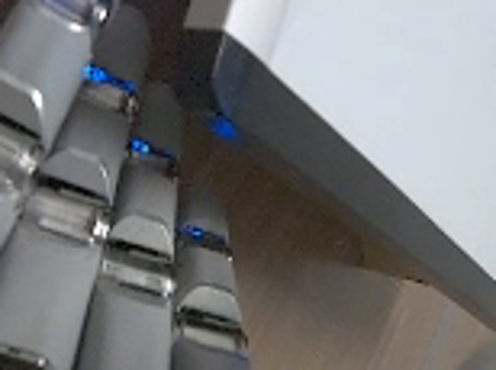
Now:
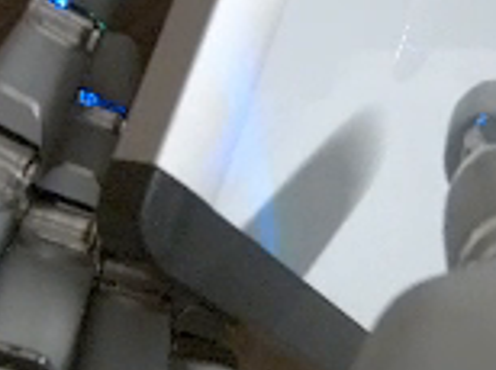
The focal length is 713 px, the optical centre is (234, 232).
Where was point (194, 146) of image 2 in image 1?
[262, 13]
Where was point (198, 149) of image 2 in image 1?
[264, 16]
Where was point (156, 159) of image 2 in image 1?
[223, 25]
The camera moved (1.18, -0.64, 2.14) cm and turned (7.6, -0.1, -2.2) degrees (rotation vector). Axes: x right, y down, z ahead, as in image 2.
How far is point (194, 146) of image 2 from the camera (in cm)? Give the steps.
Same point in image 1: (262, 13)
Lens distortion: small, but non-square pixels can throw off triangulation
Estimated depth ≈ 10.5 cm
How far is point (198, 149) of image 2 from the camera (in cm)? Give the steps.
Same point in image 1: (264, 16)
Lens distortion: small, but non-square pixels can throw off triangulation
Estimated depth ≈ 10.5 cm
